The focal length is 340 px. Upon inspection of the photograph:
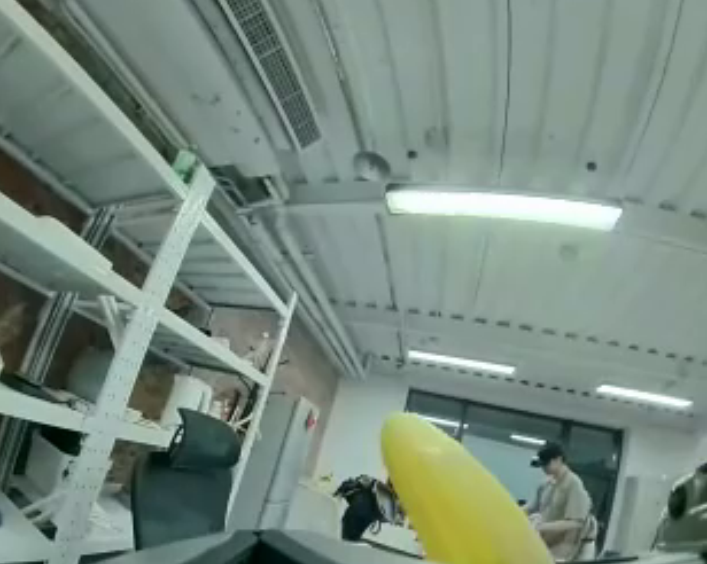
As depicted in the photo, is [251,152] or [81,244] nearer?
[81,244]

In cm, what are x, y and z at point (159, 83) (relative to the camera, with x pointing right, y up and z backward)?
(-84.8, 100.7, -142.5)

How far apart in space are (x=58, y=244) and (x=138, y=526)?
718 mm

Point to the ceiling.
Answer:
(535, 35)

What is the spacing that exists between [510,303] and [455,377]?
2.16m

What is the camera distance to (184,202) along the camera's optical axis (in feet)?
3.55

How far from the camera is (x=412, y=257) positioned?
292.2 centimetres

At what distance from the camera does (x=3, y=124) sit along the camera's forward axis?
2.613ft

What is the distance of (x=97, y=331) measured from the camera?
129.0 centimetres

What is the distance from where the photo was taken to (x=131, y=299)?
86.7cm

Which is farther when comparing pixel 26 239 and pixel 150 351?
pixel 150 351

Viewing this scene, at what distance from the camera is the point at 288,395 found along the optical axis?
235.1 cm

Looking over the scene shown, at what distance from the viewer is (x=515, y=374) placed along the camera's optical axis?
450.0cm

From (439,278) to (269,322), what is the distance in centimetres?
150.6

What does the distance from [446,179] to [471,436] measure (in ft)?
12.58

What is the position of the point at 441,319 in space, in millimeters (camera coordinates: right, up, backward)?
(897, -365, -3615)

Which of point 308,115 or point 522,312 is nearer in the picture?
point 308,115

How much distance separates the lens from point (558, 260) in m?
2.54
